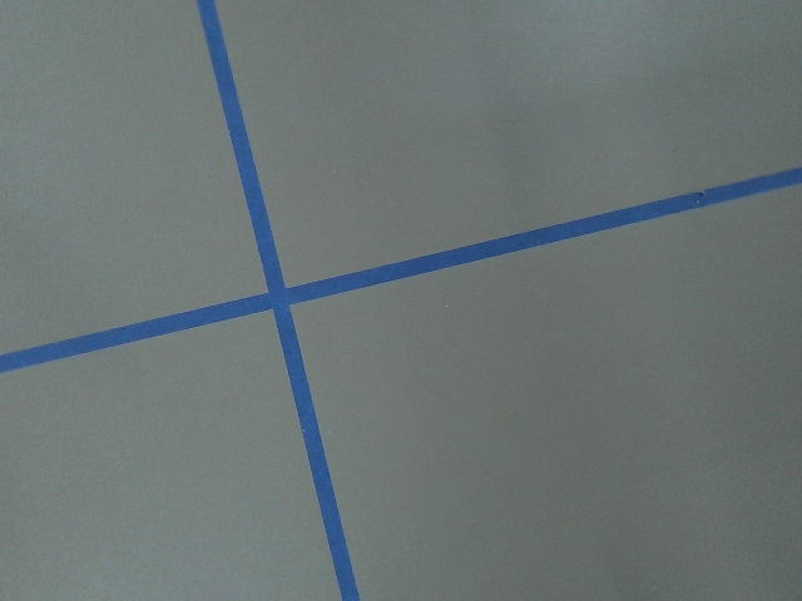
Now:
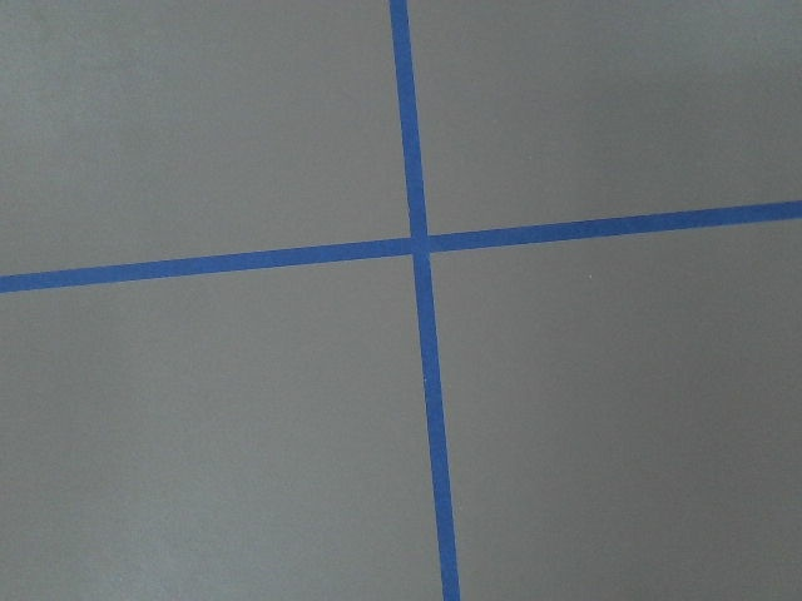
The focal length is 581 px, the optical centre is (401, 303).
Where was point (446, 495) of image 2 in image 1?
[341, 540]
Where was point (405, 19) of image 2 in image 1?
[232, 83]
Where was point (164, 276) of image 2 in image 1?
[19, 367]
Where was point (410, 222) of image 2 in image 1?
[266, 278]
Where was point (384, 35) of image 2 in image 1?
[214, 101]
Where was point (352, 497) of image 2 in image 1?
[247, 560]
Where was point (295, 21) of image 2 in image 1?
[122, 96]
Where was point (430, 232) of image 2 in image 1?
[287, 285]
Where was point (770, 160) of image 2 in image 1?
[590, 177]
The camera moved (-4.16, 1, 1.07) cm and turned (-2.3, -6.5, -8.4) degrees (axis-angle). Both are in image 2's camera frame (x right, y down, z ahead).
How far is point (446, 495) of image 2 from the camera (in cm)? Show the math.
In image 1: (341, 540)
Lens distortion: small
With the camera's turn undone = (341, 540) rotated by (2.3, 6.5, 8.4) degrees = (376, 505)
Shift in x = 376 - 446 = -70 px
Pixels from centre = 376 - 401 = -25 px
Depth = (focal length * move right - pixels from centre * move ahead) / shift = (581 * (-4.16) - (-25) * 1.07) / (-70) = (-2416.96 - (-26.75)) / (-70) = -2390.21 / (-70) = 34.1 cm
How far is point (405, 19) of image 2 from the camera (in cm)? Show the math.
In image 1: (232, 83)
Lens distortion: small
With the camera's turn undone = (232, 83) rotated by (2.3, 6.5, 8.4) degrees = (334, 44)
Shift in x = 334 - 405 = -71 px
Pixels from centre = 334 - 401 = -67 px
Depth = (focal length * move right - pixels from centre * move ahead) / shift = (581 * (-4.16) - (-67) * 1.07) / (-71) = (-2416.96 - (-71.69)) / (-71) = -2345.27 / (-71) = 33.0 cm
